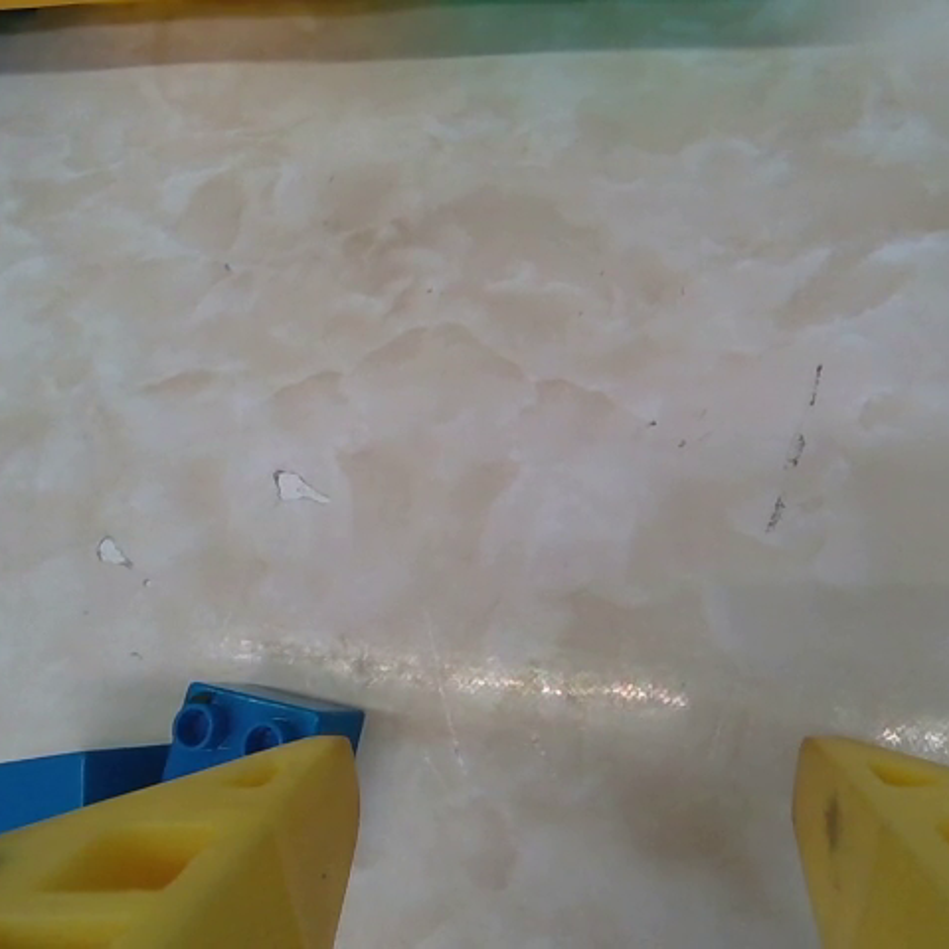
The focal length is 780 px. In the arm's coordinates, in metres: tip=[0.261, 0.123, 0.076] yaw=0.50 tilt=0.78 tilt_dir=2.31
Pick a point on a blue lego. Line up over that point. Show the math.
Blue lego: at (226, 722)
Spot straight below the gripper: (653, 755)
Gap right in the image ~ -0.083 m
Gap up in the image ~ 0.007 m
Image right, in the arm's axes = (cos(yaw), sin(yaw)) = (cos(0.50), sin(0.50)) = (0.878, 0.479)
Image up, in the arm's axes = (-sin(yaw), cos(yaw)) = (-0.479, 0.878)
Move = gap right * image right + gap up * image up = -0.083 * (0.878, 0.479) + 0.007 * (-0.479, 0.878) = (-0.076, -0.034) m
Target = tip + move = (0.261, 0.123) + (-0.076, -0.034) = (0.185, 0.089) m
Distance to move = sqrt((-0.076)**2 + (-0.034)**2) = 0.083 m
Lined up before moving (within 0.02 m)? 0.083 >= 0.02, so no
